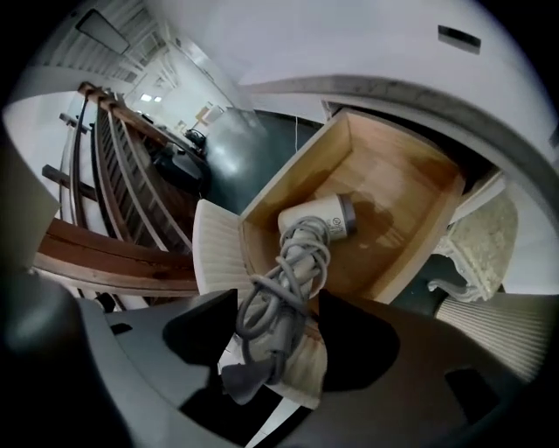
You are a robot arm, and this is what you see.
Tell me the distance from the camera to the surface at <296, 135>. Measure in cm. 108.1
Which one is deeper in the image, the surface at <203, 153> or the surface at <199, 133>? surface at <199, 133>
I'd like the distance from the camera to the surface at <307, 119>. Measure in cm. 96.1
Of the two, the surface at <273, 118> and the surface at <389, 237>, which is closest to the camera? surface at <389, 237>
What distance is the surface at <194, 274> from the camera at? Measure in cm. 53.9
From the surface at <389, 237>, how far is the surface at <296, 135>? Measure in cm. 125.9
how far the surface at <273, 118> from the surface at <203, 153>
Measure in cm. 154.4
